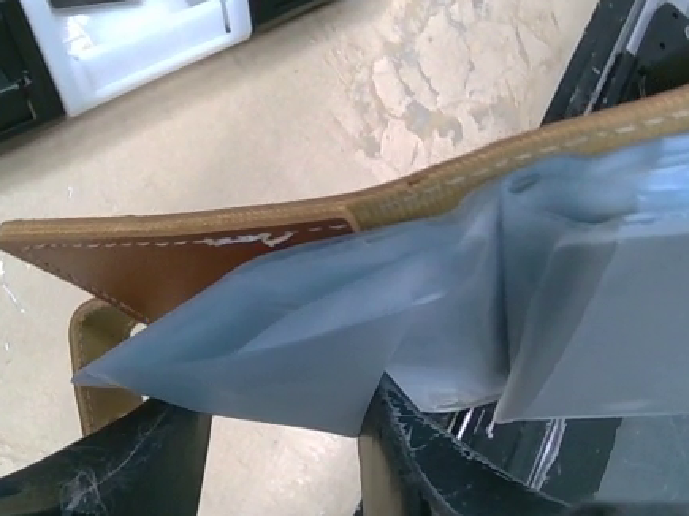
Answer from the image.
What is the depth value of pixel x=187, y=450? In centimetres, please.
Roughly 10.7 cm

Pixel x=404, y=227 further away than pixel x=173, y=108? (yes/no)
No

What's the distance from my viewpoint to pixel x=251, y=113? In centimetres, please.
Roughly 39.3 cm

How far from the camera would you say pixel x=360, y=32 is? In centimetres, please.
Roughly 44.0 cm

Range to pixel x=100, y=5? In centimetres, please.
Roughly 36.6 cm

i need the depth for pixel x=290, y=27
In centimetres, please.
Roughly 41.9 cm

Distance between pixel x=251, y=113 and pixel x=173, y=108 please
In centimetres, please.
Roughly 4.9 cm

